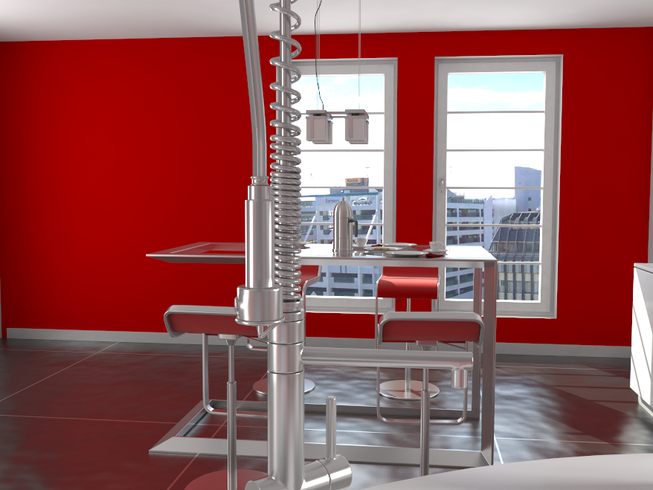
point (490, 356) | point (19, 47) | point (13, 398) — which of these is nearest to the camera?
point (490, 356)

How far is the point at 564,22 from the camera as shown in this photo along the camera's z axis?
4925 millimetres

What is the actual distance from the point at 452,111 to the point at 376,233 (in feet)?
3.88

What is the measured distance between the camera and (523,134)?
17.5 ft

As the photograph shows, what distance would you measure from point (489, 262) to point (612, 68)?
2896mm

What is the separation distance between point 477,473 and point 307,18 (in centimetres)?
441

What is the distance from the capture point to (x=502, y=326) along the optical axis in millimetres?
5354

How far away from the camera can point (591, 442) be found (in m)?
3.46

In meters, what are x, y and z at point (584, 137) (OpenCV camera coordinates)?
(2.04, -0.85, 5.15)

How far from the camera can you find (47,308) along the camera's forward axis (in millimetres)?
5898

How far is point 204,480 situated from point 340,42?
3654 millimetres

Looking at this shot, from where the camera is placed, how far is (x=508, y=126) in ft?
17.5

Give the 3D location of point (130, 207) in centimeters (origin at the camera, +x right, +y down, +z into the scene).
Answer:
(-169, -33, 572)

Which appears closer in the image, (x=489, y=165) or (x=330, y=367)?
(x=330, y=367)

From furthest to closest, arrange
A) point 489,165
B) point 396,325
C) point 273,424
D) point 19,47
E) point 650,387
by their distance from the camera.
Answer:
point 19,47
point 489,165
point 650,387
point 396,325
point 273,424

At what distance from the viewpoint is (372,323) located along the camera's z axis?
550cm

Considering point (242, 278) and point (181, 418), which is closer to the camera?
point (181, 418)

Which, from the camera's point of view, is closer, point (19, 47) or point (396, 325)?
point (396, 325)

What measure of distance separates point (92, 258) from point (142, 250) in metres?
0.46

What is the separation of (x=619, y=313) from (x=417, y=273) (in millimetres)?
1908

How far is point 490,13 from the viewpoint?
4700 millimetres

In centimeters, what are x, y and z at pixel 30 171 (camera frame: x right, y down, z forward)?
(-259, -64, 582)

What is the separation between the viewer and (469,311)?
217 inches
